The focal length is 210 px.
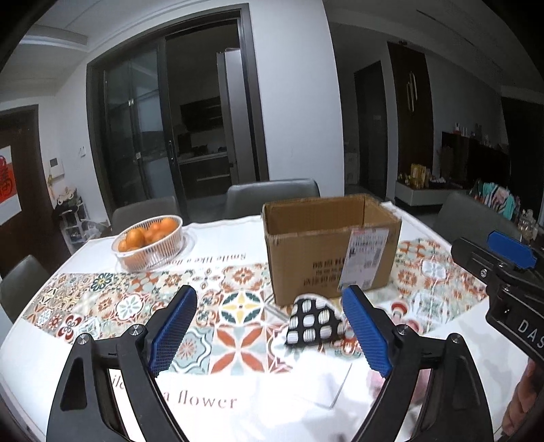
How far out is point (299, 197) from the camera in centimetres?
78.0

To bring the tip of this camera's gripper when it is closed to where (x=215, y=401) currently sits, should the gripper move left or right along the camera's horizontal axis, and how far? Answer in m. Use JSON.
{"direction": "left", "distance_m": 0.075}

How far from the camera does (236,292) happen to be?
420 millimetres

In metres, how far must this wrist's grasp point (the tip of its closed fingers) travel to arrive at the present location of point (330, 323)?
0.189

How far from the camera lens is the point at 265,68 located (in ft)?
3.743

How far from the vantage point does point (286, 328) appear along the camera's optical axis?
1.063 feet

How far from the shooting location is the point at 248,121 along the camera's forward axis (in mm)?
1398

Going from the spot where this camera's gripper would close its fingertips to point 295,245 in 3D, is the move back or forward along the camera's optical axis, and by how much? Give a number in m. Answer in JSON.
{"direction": "forward", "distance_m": 0.176}

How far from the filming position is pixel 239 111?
1405mm

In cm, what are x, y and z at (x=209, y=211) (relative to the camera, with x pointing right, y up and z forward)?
(-85.6, 27.5, 288.6)

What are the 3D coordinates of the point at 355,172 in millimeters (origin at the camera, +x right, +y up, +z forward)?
(1534, 1043, 3412)

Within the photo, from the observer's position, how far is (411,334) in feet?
0.204

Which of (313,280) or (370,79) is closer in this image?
(313,280)

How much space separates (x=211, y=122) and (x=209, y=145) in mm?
405

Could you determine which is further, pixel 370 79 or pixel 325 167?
pixel 370 79

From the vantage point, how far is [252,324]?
339mm

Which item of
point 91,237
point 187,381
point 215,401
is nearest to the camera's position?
point 215,401

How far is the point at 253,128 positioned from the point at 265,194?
842 mm

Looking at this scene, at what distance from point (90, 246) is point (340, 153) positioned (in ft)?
5.518

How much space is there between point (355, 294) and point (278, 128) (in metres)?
1.463

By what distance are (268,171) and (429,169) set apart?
7.861 feet

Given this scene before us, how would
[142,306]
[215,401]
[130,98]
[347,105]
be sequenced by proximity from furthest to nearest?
[347,105] → [130,98] → [142,306] → [215,401]

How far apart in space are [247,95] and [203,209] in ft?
6.628

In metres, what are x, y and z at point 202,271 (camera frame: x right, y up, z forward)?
(-0.167, -0.100, 0.495)

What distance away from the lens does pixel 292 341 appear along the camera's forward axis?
273mm

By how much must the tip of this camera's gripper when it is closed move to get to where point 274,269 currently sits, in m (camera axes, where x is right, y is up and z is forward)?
(0.008, -0.025, 0.195)
